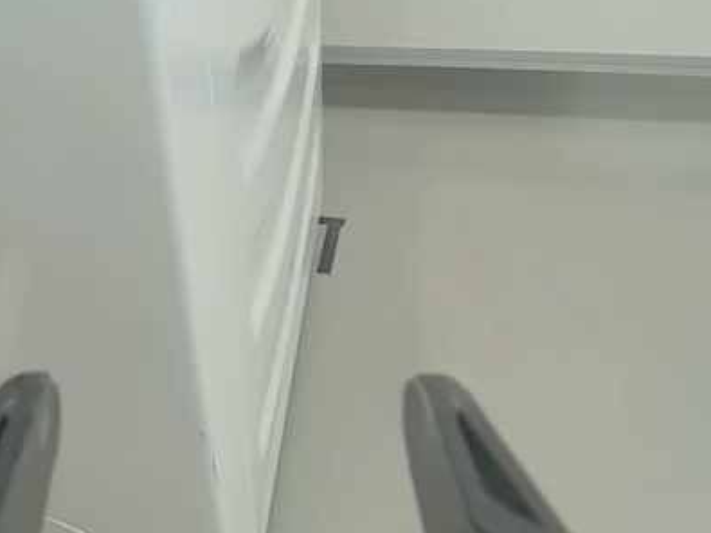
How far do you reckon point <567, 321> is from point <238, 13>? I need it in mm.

437 mm

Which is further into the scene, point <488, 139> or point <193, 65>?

Point <488, 139>

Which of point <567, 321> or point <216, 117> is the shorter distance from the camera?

Point <216, 117>

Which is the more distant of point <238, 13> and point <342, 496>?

Point <342, 496>

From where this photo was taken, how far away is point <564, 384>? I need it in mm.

646 mm

